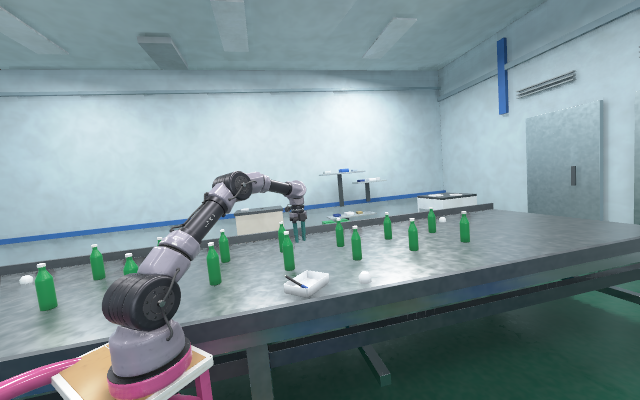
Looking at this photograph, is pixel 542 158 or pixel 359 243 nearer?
pixel 359 243

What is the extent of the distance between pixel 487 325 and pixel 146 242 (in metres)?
6.111

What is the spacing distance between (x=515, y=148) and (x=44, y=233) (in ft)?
30.655

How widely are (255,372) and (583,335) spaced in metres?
2.633

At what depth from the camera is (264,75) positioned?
583.6cm

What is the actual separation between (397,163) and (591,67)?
3653 millimetres

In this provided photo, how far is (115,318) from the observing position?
0.598 metres

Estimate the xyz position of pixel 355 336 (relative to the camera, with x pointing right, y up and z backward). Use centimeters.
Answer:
(18.0, -69.3, -131.2)

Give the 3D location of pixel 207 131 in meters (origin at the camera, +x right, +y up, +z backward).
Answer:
(-2.458, 1.497, -5.644)

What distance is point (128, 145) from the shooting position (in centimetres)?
533.0

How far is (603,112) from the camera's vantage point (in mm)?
3656

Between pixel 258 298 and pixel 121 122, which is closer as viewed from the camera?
pixel 258 298

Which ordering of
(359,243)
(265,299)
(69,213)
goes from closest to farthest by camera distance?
(265,299) < (359,243) < (69,213)

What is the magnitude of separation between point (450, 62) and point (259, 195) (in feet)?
18.531

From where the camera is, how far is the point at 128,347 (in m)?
0.579

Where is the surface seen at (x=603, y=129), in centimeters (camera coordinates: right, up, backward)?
(403.4, 100.3, -367.6)

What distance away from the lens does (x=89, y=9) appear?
348.7 centimetres

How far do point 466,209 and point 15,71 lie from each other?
8.144 meters

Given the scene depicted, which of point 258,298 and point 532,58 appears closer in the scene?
point 258,298

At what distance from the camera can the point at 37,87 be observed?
4939mm

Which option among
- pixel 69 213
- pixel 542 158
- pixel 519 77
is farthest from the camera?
pixel 69 213

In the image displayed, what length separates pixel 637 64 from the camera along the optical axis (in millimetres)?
3288

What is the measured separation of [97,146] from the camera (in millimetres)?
5211
